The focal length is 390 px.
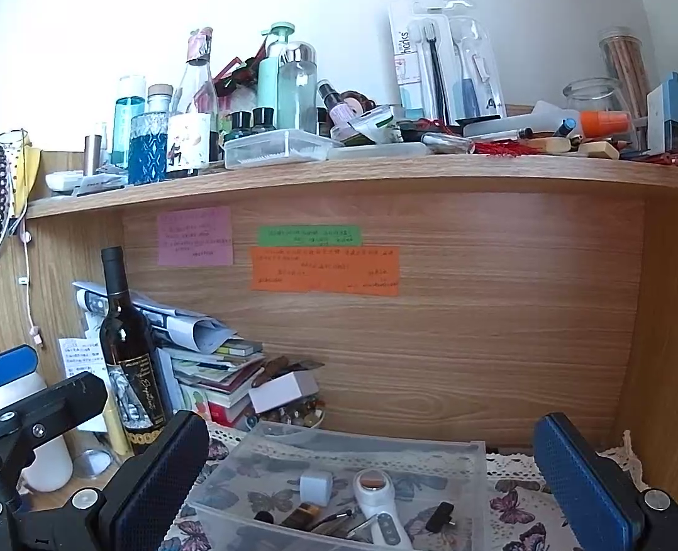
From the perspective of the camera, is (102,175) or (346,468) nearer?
(102,175)

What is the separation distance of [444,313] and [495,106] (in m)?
0.26

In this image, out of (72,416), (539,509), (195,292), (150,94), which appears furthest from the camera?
(195,292)

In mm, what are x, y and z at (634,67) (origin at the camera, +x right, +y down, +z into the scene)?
(313, -241, 288)

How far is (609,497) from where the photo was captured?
0.187 ft

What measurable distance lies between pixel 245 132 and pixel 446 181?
211 millimetres

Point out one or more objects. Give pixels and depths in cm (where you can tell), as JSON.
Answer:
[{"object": "clear plastic bin", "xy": [472, 458]}, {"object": "dark wine bottle", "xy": [125, 359], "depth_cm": 40.0}, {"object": "white plug cube", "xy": [315, 484], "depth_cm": 36.5}, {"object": "cluttered shelf", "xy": [379, 172], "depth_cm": 25.4}]

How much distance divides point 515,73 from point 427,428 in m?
0.49

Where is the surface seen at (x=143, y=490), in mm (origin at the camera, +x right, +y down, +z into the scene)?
(-45, 46, 69)

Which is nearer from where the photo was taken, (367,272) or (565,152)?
(565,152)

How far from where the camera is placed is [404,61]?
1.310ft

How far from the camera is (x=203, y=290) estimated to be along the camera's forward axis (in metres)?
0.58

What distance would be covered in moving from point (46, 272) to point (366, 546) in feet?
1.76

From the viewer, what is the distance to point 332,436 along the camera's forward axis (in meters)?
0.41

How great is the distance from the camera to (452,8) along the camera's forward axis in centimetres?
37.3

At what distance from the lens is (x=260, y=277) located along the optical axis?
544mm

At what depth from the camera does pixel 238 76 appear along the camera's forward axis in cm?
43.9

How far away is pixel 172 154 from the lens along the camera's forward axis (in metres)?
0.34
